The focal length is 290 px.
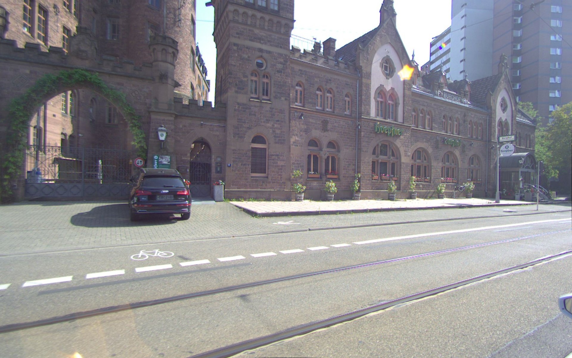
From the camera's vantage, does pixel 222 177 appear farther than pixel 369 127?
No

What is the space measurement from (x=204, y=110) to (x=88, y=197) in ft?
21.6

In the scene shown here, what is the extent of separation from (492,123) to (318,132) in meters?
20.8

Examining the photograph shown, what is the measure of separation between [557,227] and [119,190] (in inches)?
708

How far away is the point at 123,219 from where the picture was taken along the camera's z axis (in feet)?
30.7

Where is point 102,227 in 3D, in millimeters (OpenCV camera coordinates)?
(-5269, 1252, 8301)

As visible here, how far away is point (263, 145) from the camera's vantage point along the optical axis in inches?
632

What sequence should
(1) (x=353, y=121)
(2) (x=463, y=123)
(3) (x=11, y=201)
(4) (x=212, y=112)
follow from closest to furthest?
1. (3) (x=11, y=201)
2. (4) (x=212, y=112)
3. (1) (x=353, y=121)
4. (2) (x=463, y=123)

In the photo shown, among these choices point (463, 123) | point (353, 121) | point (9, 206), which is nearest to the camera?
point (9, 206)

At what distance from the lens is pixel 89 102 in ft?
86.4

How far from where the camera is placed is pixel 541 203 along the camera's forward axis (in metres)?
23.6

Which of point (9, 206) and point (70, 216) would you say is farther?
point (9, 206)

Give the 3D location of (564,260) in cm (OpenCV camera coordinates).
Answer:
(547, 151, 580)

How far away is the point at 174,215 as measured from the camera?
1023 cm

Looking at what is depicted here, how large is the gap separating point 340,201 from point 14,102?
15098 mm

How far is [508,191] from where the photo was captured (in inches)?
1070

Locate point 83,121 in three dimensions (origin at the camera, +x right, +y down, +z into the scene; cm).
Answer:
(-1738, -484, 2489)

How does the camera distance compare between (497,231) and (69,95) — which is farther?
(69,95)

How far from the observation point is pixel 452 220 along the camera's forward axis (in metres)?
12.4

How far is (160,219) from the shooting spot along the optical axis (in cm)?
958

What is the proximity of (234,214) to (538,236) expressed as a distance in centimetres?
971

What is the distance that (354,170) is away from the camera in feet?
64.1

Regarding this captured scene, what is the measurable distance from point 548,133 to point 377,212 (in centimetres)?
3188
